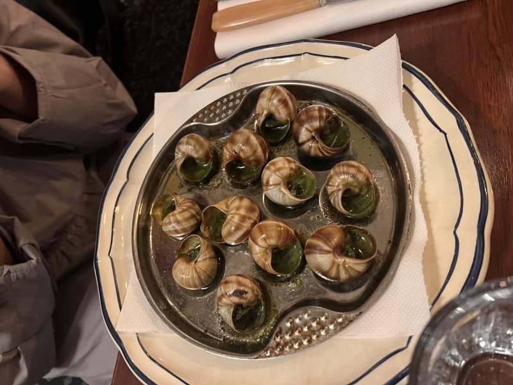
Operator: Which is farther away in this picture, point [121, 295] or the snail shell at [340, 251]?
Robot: Point [121, 295]
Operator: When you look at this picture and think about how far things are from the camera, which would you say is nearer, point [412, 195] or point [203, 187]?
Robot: Point [412, 195]
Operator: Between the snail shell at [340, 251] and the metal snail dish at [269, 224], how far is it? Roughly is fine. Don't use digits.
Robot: Two inches
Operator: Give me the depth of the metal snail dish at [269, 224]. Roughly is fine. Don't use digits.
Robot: Sixteen inches
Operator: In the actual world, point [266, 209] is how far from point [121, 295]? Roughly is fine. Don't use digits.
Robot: Five inches
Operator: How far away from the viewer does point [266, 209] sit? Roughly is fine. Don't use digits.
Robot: Seventeen inches
